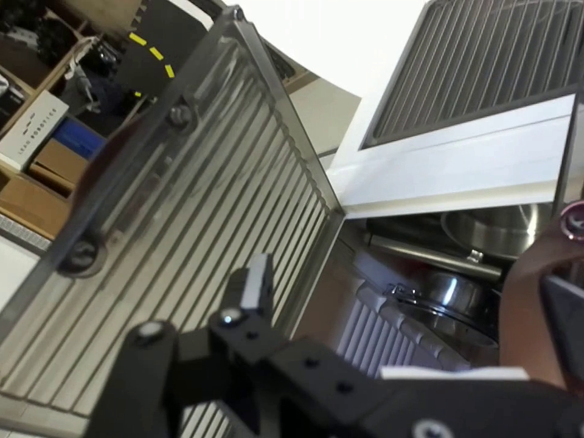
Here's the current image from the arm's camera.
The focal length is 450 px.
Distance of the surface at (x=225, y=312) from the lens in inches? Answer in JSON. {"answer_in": 4.6}
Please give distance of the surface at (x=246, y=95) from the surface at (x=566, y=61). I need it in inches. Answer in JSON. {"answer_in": 8.5}
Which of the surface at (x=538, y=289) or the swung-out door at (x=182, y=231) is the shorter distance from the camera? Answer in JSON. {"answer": "surface at (x=538, y=289)"}
